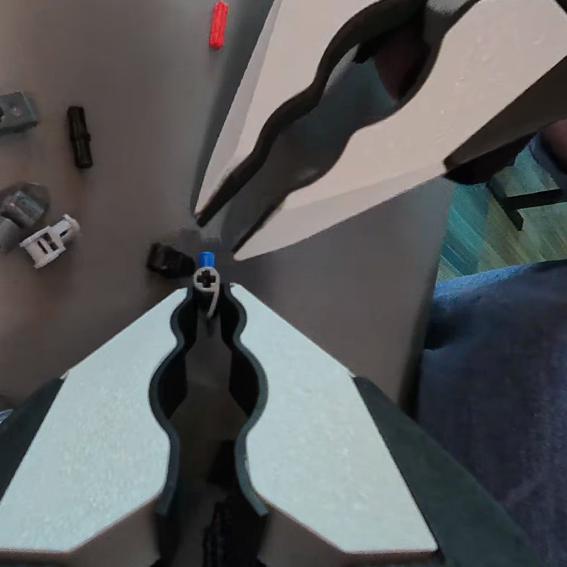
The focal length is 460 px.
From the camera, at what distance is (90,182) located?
0.133 metres

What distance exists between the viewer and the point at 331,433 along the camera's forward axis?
3.20 inches

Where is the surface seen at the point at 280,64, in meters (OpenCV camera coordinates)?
(-0.003, -0.059, 0.137)

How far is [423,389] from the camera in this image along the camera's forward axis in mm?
259

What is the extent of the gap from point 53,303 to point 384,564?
0.105 meters

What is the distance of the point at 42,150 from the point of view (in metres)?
0.123

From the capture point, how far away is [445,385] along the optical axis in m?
0.250

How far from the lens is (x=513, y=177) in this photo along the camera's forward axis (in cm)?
304.2

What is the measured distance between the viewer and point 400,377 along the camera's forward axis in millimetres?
260

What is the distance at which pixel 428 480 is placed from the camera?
2.93 inches

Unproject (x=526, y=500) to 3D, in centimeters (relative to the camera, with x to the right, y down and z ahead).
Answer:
(9.6, 9.0, 19.5)

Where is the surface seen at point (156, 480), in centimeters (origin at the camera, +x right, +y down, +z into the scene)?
(-2.0, 3.2, 6.7)

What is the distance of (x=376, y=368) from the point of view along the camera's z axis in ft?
0.798
